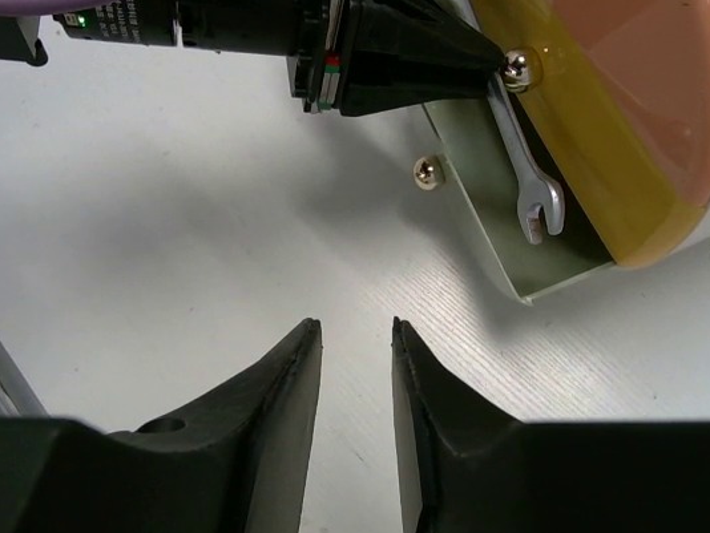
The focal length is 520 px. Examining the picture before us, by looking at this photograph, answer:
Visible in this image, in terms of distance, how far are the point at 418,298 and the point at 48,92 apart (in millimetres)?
406

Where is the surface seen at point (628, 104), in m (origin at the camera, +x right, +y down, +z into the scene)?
(0.108, -0.064, 0.201)

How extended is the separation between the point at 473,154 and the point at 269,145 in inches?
7.90

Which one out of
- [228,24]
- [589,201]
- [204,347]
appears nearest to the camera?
[228,24]

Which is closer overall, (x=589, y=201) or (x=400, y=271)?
(x=589, y=201)

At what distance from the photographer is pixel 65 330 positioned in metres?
0.42

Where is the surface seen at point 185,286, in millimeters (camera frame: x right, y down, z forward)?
(-133, 16, 415)

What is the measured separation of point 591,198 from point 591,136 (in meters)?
0.04

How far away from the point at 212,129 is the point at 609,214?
33.7 centimetres

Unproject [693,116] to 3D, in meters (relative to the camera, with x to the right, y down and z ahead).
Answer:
(0.116, -0.051, 0.172)

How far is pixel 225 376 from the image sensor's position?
0.39 meters

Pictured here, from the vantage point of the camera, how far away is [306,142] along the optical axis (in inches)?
17.13

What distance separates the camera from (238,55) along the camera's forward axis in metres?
0.48

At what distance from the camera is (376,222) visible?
402 mm

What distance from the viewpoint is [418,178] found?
1.128ft

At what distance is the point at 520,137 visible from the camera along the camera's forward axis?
255 mm

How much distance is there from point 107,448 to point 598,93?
233 millimetres

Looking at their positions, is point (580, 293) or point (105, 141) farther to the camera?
point (105, 141)

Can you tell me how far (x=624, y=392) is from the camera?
333 millimetres

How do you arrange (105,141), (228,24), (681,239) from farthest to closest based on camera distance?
(105,141), (228,24), (681,239)

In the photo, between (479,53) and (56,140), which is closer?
(479,53)

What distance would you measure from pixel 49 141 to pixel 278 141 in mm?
219

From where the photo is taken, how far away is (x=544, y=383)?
344mm
